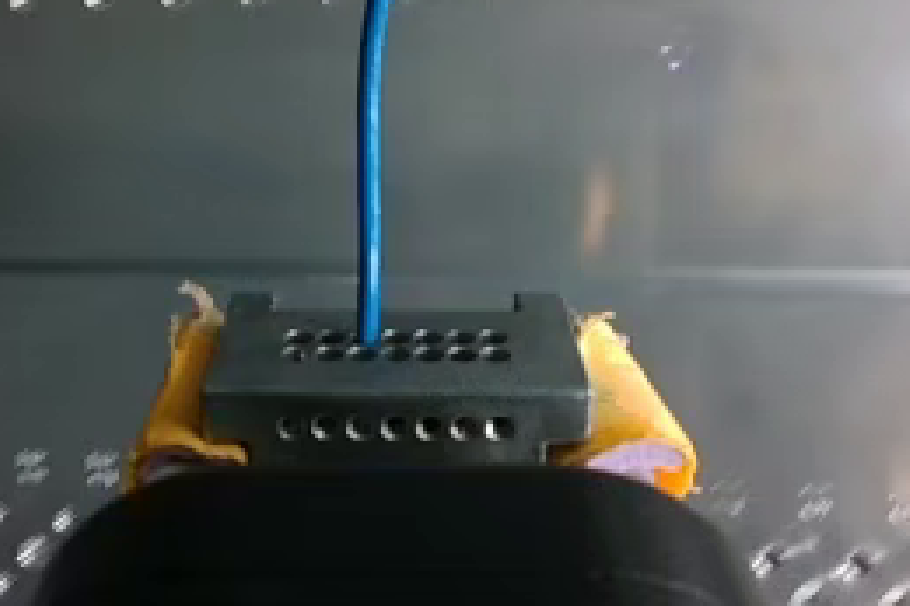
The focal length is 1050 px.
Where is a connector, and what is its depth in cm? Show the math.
Pixel: (400, 404)
Edges: (208, 380), (586, 380)
Size in the image = 586 - 208 = 378 px
True size ≈ 4.0 cm
Distance from the camera = focal length * true size / size in the image = 1050 * 4.0 / 378 = 11.1 cm
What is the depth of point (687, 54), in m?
0.240
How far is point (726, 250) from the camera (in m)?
0.245
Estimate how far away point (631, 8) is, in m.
0.241
